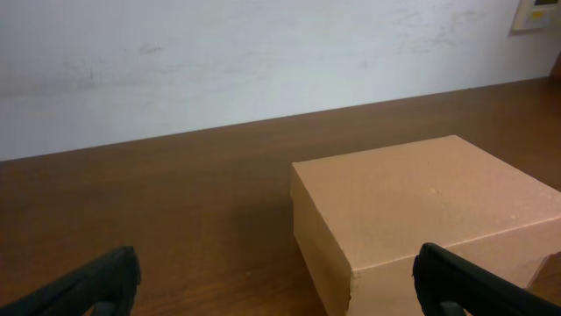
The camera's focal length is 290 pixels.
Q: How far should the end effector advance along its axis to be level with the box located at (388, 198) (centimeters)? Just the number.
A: 12.3
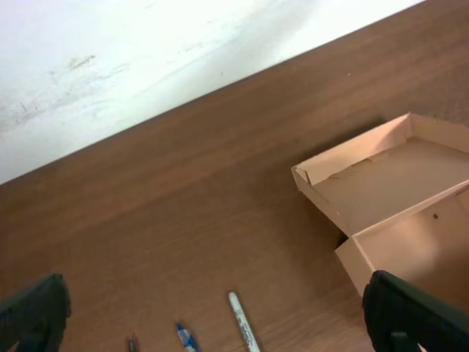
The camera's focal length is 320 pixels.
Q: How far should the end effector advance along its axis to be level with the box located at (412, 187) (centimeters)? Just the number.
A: 26.6
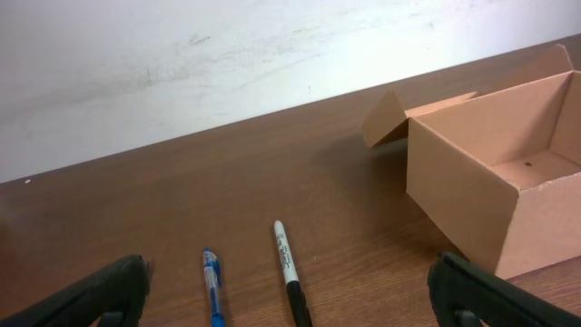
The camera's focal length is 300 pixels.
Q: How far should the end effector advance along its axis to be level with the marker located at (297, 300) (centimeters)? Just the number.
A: 10.8
